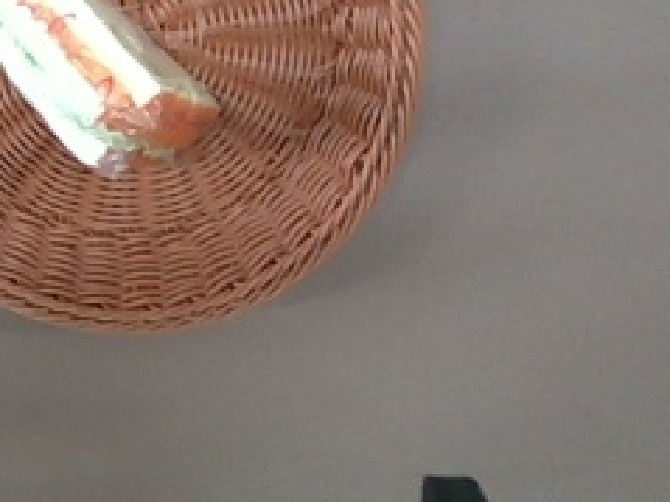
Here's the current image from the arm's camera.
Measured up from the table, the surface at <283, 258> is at 0.05 meters.
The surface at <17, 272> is 0.04 meters above the table.
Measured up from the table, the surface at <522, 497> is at 0.00 meters.
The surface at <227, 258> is 0.04 meters above the table.
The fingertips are 0.43 meters off the table.
